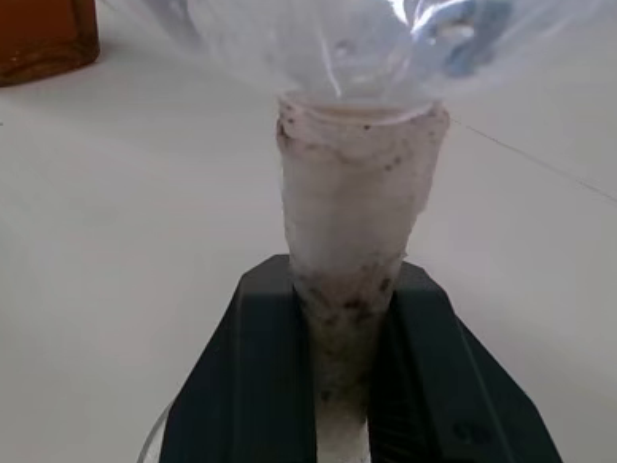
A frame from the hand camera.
Q: At what distance from the camera does the drink at (x=0, y=2) appear?
A. 11 cm
B. 23 cm
A: B. 23 cm
Q: i need the depth for pixel (x=291, y=301)
A. 22 cm
B. 8 cm
C. 13 cm
D. 4 cm
A: B. 8 cm
Q: Pixel (x=252, y=306) is how far from the camera?
A. 7 cm
B. 2 cm
C. 3 cm
A: A. 7 cm
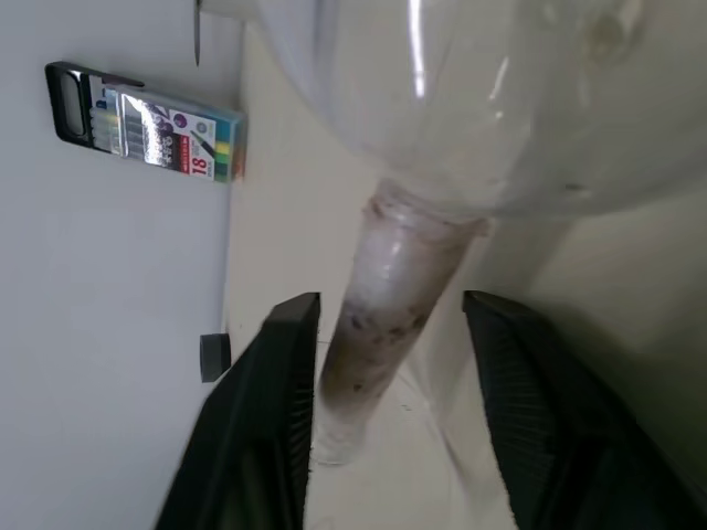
Q: At what distance from the camera does pixel (x=636, y=41) appear?
A. 4 cm
B. 19 cm
C. 11 cm
D. 6 cm
A: D. 6 cm
Q: i need the depth for pixel (x=517, y=367)
A. 2 cm
B. 4 cm
C. 12 cm
D. 7 cm
A: D. 7 cm
Q: Pixel (x=408, y=252) is how far from the camera?
A. 14 cm
B. 8 cm
A: B. 8 cm
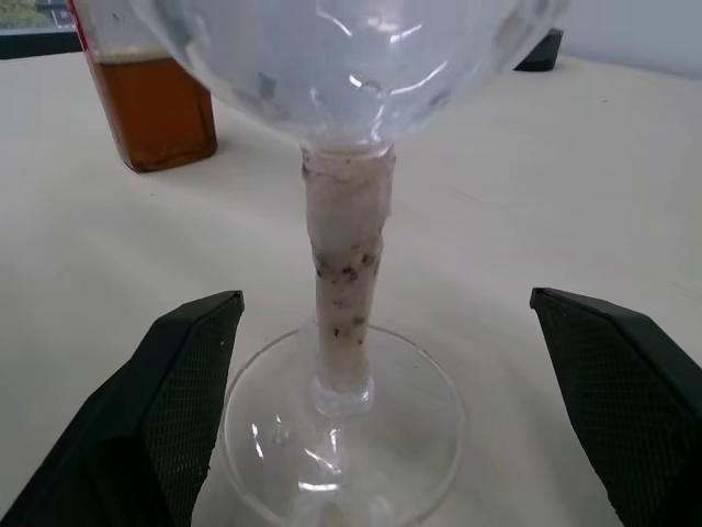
Q: At what distance from the camera does the amber drink at (x=154, y=105) appear?
A. 16 cm
B. 26 cm
A: B. 26 cm
Q: i need the depth for pixel (x=205, y=441)
A. 8 cm
B. 4 cm
A: A. 8 cm
Q: Pixel (x=340, y=350) is how far from the camera?
A. 5 cm
B. 11 cm
A: B. 11 cm
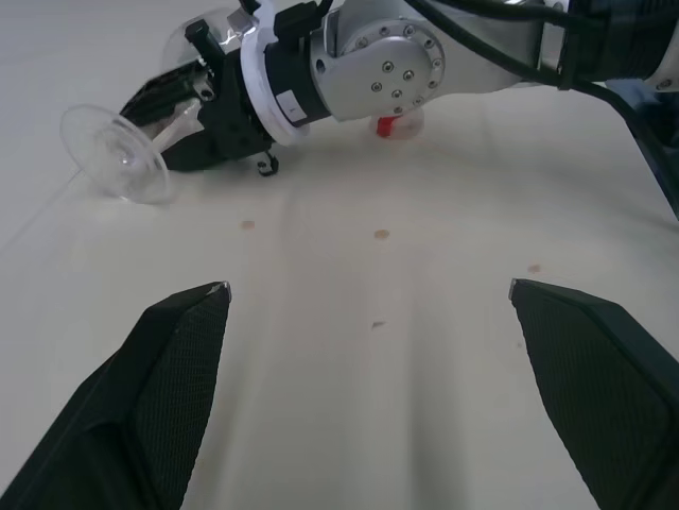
Q: At what distance from the camera does the small red cap at (x=385, y=126) appear?
A. 14 cm
B. 47 cm
C. 31 cm
D. 21 cm
A: C. 31 cm
Q: i need the depth for pixel (x=208, y=108)
A. 5 cm
B. 24 cm
C. 51 cm
D. 11 cm
A: B. 24 cm
Q: Pixel (x=272, y=256) is how far from the camera?
A. 49 cm
B. 99 cm
C. 24 cm
A: C. 24 cm
